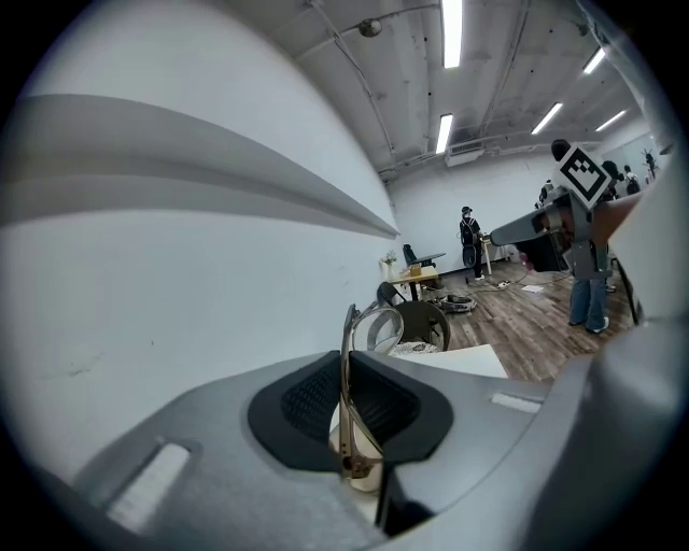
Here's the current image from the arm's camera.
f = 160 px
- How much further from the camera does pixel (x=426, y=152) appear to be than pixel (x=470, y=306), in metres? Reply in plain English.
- Approximately 1.34 m.
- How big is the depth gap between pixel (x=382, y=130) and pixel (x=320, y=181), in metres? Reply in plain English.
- I'd say 1.58 m.
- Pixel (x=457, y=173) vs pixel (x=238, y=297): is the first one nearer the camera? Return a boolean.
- False
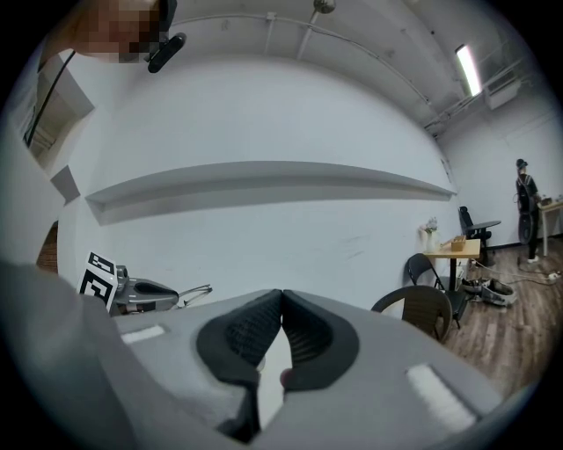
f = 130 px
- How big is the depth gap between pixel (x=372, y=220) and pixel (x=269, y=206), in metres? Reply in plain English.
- I'd say 0.17 m.
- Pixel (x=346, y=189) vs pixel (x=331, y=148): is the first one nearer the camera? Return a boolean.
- False
